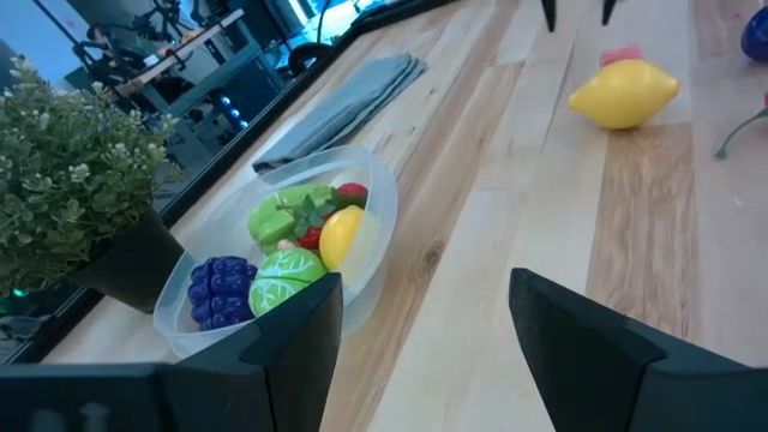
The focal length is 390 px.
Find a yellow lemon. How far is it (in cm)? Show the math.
Position in the image: (630, 89)
Opposite edges: (602, 68), (646, 120)
Apparent size = √((646 - 602)² + (120 - 68)²) = 68 px
Physical size ≈ 4.6 cm
Distance from the camera = focal length × physical size / apparent size = 390 × 4.6 / 68 = 26.4 cm
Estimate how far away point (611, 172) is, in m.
0.25
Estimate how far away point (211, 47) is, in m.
3.36
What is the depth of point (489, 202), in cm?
27.9
